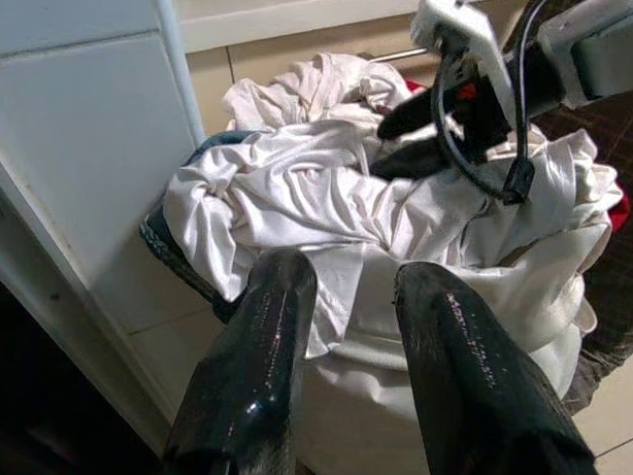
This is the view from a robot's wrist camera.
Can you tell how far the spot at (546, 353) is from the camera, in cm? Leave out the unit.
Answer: 32.4
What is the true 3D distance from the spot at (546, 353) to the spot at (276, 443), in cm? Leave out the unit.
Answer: 32.6
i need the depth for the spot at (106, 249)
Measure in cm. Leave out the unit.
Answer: 34.5
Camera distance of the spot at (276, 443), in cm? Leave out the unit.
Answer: 6.1
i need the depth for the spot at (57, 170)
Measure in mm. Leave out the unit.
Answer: 283
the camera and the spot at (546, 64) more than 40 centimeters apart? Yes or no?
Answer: no
